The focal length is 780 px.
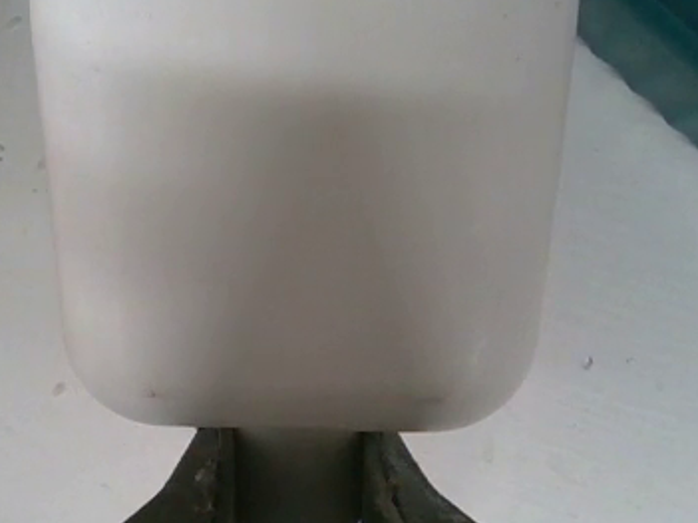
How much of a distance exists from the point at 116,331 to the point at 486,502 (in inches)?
7.05

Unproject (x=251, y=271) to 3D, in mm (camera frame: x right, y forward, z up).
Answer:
(-13, 104, -1)

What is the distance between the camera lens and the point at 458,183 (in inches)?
4.15

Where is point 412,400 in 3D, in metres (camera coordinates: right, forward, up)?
(0.009, 0.112, -0.020)

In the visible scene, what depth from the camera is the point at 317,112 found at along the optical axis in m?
0.100

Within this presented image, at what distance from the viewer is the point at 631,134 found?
0.849 ft

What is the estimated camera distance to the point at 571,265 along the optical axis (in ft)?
0.841

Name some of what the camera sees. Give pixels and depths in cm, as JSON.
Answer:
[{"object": "white paddle", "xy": [303, 138], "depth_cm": 10.1}]

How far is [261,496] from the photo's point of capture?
0.410 ft

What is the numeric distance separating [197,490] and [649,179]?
19.8 cm

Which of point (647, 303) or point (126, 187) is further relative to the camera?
point (647, 303)

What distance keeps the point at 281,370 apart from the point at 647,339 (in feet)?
0.586

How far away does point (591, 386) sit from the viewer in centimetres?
25.3

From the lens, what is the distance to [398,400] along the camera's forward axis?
0.366 feet

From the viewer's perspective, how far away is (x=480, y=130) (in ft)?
0.341

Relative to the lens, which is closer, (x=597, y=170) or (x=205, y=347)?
(x=205, y=347)

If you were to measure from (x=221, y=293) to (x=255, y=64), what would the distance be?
30 mm
